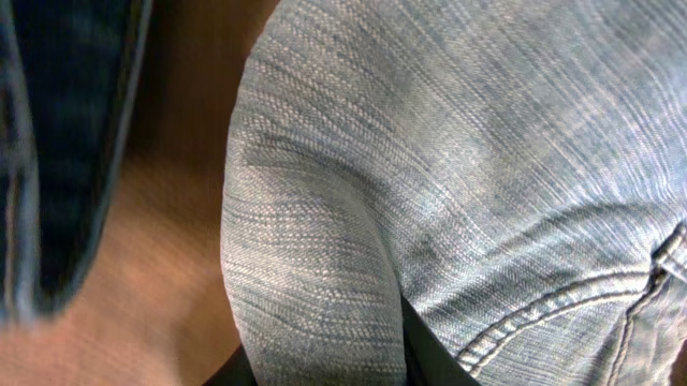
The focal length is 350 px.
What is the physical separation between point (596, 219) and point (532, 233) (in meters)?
0.030

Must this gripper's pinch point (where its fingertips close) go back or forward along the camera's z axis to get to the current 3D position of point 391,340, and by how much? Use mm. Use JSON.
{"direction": "back", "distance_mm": 30}

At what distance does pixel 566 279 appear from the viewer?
0.130 metres

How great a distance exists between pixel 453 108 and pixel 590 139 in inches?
2.35

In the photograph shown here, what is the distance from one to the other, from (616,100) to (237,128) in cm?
13.0

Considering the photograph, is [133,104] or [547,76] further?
[547,76]

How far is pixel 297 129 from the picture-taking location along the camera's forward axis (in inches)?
3.14

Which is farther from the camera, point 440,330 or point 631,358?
point 631,358

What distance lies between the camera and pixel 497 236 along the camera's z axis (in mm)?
116

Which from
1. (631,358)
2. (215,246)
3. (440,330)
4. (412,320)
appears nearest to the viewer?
(412,320)

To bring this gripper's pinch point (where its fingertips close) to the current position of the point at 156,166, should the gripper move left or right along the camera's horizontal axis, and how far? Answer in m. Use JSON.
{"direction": "left", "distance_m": 0.047}

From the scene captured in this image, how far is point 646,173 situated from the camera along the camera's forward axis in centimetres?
13.2

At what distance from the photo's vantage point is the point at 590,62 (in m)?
0.116

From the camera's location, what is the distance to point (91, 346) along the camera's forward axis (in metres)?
0.094

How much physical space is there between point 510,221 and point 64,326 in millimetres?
135

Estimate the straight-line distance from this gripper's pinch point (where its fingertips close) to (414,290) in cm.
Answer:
2.9

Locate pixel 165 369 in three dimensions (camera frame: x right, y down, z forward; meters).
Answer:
(-0.052, 0.051, 0.101)

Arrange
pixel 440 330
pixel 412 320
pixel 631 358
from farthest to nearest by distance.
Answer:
pixel 631 358, pixel 440 330, pixel 412 320

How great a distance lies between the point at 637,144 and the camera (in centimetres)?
12.8

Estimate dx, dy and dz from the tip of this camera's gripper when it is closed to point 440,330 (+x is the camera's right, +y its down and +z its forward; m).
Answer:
(0.034, 0.013, 0.023)

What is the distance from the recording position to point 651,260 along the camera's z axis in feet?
0.465

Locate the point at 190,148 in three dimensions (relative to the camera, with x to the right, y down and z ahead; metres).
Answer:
(-0.040, -0.012, 0.090)

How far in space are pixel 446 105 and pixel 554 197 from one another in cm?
5.6

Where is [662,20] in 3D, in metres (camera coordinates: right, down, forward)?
(0.111, -0.061, 0.121)

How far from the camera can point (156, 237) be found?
0.093m

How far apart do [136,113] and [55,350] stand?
67 mm

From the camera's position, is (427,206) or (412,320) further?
(427,206)
